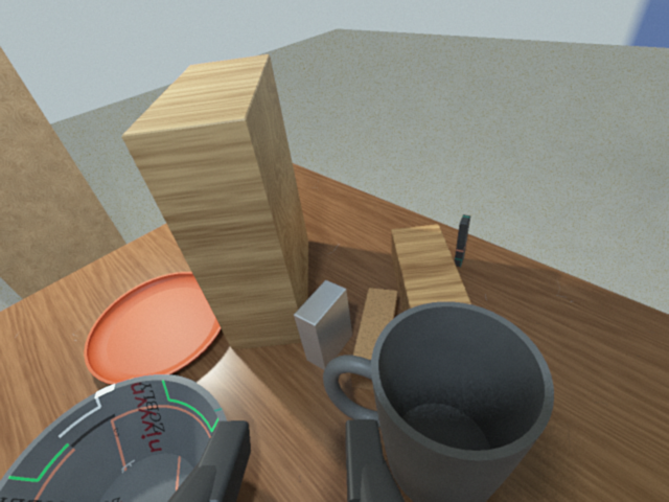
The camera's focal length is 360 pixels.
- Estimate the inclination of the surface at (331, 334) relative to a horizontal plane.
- 90 deg
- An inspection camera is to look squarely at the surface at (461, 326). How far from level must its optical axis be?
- 2 deg
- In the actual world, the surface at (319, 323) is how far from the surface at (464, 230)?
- 173 millimetres
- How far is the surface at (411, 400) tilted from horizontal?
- 86 deg
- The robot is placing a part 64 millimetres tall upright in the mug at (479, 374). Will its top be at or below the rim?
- yes
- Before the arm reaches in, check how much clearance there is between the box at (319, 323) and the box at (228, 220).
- 12 millimetres
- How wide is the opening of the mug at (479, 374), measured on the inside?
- 77 millimetres
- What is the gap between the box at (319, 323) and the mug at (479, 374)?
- 41 millimetres
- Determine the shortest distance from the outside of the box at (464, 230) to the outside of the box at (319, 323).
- 135 millimetres
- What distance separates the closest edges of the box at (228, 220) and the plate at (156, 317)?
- 8 millimetres
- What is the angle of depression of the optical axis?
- 41 deg
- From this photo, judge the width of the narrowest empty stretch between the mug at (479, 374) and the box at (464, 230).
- 145 millimetres
